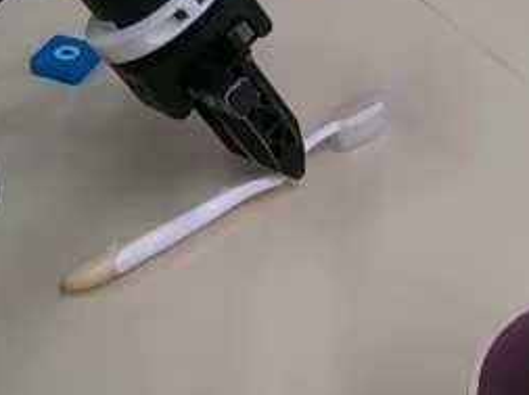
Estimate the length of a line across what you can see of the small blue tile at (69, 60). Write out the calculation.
Real size ~ 3.5 cm
Endpoints: (39, 52), (95, 67)
Size in the image = sqrt((95 - 39)**2 + (67 - 52)**2) = 58 px
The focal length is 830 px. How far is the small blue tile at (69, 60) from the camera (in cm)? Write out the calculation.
Distance from the camera = focal length * real size / size in the image = 830 * 3.5 / 58 = 50.1 cm
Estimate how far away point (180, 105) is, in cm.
34.6
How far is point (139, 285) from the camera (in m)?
0.348
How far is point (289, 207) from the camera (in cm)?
38.2
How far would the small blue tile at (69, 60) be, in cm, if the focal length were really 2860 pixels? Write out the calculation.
Distance from the camera = focal length * real size / size in the image = 2860 * 3.5 / 58 = 172.6 cm
